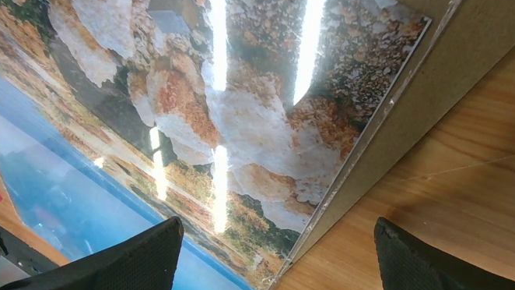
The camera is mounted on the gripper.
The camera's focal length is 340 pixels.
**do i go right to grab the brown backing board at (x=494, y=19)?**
yep

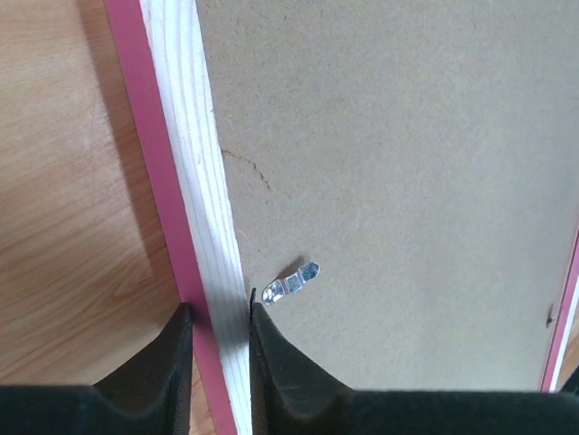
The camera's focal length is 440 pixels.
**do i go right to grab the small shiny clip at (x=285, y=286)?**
yep

